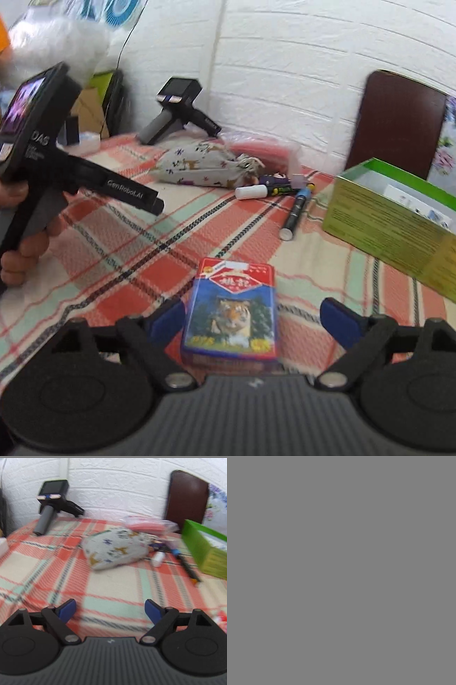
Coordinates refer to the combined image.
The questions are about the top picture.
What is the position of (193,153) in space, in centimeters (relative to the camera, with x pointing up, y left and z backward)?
(9.9, 4.7, -33.8)

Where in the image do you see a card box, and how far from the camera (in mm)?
[231, 312], 158 mm

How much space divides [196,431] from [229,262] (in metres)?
0.162

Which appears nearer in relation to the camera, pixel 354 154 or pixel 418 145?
pixel 418 145

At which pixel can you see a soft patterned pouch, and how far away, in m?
(200, 165), 0.335 m

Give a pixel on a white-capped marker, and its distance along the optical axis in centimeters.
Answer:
[263,191], 34.2 centimeters

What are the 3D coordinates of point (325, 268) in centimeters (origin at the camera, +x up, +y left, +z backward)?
(-3.7, -9.1, -23.2)

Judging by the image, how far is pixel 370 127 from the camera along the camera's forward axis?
0.425m

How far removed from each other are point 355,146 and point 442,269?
33.1 centimetres

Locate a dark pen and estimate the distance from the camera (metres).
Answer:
(297, 214), 0.295 metres

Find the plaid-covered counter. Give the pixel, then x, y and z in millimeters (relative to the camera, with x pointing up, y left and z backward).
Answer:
(109, 281), at (-41, 97, -193)

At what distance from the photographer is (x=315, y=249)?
256 mm

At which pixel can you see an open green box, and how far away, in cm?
(421, 228), 20.7 cm

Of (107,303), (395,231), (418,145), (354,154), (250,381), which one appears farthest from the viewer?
(354,154)

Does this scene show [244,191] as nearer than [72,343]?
No

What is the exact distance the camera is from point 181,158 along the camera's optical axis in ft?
1.109

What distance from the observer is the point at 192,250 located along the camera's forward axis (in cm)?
24.0

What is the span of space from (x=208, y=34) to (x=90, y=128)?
384 mm

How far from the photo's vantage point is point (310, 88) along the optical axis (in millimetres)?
472

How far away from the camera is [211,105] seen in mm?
609

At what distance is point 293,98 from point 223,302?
0.488 metres

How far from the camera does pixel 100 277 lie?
19.5cm

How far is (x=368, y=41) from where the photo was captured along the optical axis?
1.186 ft
